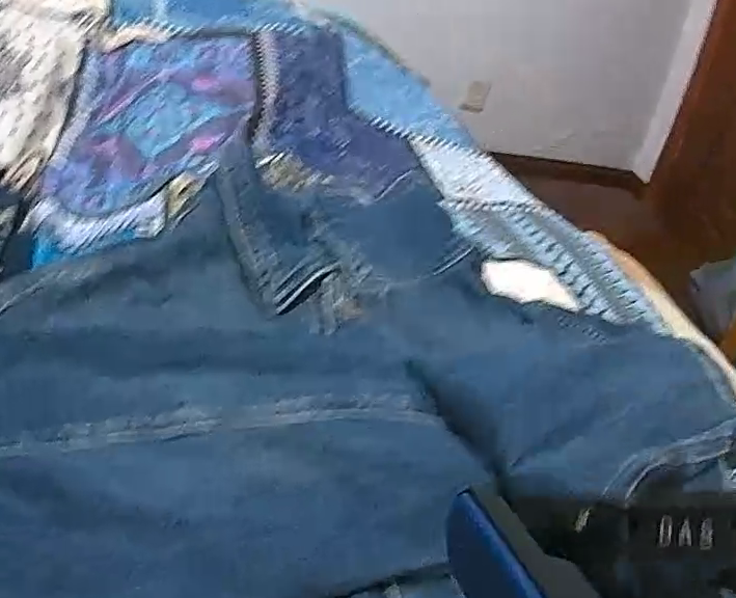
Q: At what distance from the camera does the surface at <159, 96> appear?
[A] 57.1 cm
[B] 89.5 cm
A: A
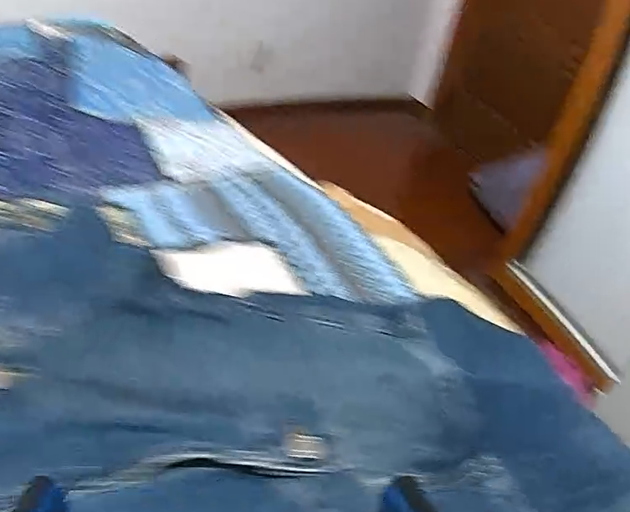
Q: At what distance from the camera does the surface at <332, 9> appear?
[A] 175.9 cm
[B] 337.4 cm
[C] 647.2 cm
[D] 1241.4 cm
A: A
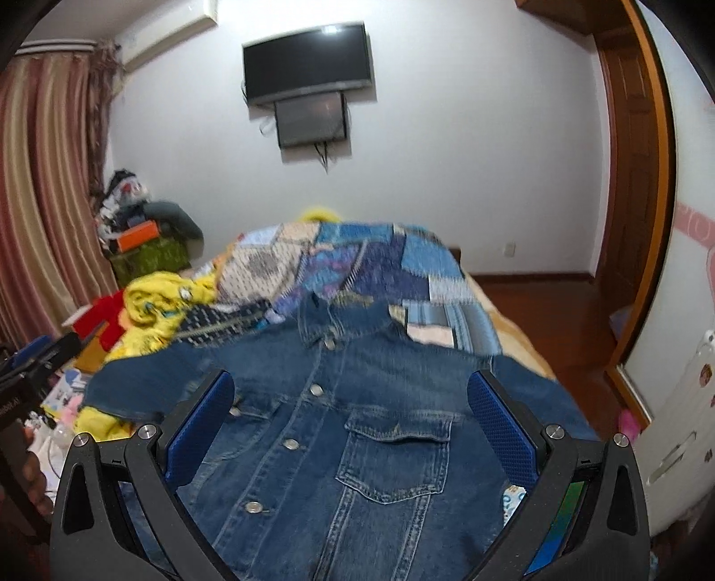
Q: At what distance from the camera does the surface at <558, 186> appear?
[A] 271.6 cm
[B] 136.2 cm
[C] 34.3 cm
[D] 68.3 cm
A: B
